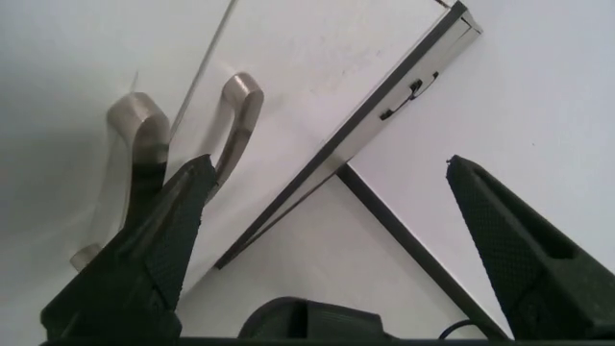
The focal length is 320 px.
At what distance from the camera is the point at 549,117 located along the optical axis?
3.046ft

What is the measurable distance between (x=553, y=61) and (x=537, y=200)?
41.8cm

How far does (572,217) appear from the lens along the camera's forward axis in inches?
37.20

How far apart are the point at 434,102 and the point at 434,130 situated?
9.6cm

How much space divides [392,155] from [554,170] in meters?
0.498

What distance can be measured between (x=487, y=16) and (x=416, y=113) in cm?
35.2

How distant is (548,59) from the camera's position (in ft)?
2.960

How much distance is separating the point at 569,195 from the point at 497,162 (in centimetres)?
21.5

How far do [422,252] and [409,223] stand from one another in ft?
0.382

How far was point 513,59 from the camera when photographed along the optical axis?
946mm

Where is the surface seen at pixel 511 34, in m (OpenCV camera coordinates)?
(0.621, -0.430, 0.934)

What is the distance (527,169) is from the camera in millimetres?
984

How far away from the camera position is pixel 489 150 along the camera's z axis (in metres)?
1.029

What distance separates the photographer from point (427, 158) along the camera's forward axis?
3.738 ft

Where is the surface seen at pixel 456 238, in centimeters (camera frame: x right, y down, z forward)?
(54.2, 22.1, 111.8)

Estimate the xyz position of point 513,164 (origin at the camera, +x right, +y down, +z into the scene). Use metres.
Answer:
(0.669, -0.039, 1.000)

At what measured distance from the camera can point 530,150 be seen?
96.8cm

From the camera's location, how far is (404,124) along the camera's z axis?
114.2 cm
